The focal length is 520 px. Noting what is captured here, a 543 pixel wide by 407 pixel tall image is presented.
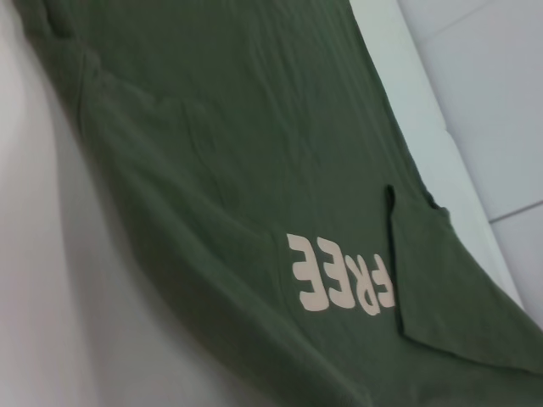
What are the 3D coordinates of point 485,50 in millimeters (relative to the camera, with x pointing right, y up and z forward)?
(401, 286, 953)

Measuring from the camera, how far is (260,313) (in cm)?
26.8

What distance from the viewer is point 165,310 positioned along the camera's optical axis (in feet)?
0.790

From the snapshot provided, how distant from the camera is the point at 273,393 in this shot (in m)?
0.268

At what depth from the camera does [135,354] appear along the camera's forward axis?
0.721ft

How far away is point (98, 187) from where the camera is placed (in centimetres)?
23.8

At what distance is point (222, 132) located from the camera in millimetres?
335

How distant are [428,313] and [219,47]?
299mm

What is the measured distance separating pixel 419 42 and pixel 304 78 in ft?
2.100

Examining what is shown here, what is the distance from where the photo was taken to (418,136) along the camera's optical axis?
762 mm

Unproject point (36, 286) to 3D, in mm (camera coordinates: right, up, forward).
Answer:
(-87, -30, 198)

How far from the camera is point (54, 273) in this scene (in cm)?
20.6

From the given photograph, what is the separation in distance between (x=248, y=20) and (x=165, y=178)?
229 mm

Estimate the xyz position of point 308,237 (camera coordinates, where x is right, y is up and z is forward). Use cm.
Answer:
(3.0, -2.2, 36.8)

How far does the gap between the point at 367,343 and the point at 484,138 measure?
0.682 metres

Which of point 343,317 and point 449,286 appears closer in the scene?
point 343,317

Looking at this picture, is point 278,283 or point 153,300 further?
point 278,283

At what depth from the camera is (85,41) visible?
262 mm

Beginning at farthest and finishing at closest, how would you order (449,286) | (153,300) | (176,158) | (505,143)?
1. (505,143)
2. (449,286)
3. (176,158)
4. (153,300)

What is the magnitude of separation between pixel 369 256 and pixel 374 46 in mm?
439

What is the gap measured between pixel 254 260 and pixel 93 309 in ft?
0.363

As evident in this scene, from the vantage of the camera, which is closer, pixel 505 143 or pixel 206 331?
pixel 206 331

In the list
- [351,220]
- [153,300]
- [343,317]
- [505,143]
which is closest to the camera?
[153,300]
